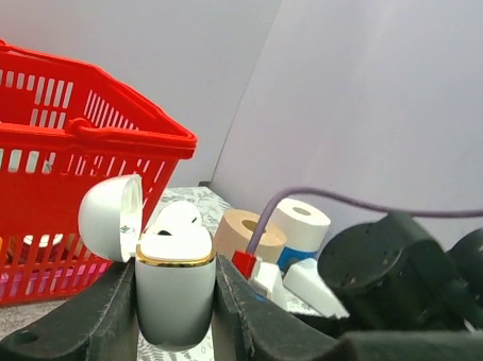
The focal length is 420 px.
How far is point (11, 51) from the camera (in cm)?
59.6
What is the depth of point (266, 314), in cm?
9.0
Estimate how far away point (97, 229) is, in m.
0.11
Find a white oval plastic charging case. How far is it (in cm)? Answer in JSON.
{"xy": [175, 267], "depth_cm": 10.7}
